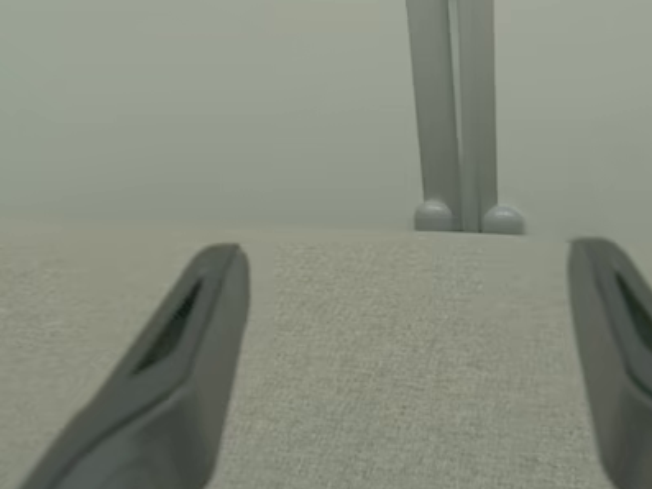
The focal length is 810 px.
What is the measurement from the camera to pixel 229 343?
0.10 meters

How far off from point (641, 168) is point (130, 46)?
0.51 meters

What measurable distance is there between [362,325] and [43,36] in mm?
599

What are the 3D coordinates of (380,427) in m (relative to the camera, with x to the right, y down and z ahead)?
(0.023, 0.073, 0.327)

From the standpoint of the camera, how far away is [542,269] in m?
0.43

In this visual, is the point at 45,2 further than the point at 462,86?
Yes

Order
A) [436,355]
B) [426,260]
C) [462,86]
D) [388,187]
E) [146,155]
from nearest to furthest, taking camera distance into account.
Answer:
[436,355], [426,260], [462,86], [388,187], [146,155]

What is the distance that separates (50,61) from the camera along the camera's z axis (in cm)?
85.3

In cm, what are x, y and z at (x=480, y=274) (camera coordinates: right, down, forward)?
(8.4, 1.6, 43.2)

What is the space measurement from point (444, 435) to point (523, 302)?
10.6 cm

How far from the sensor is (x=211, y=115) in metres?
0.82

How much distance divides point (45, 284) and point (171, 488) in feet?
1.35

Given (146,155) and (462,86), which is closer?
(462,86)

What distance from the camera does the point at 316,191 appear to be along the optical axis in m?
0.83

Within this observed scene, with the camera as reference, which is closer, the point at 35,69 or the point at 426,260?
the point at 426,260

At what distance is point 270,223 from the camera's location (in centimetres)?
86.5

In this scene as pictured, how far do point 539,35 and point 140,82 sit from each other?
0.40 m

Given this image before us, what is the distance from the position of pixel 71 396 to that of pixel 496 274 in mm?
218

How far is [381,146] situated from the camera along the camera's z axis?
78.2 cm

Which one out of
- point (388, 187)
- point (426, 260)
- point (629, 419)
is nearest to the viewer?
point (629, 419)

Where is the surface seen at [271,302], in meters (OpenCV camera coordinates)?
(-0.027, 0.030, 0.423)

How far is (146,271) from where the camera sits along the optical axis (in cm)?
47.2

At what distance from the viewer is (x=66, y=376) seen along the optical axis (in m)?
0.38
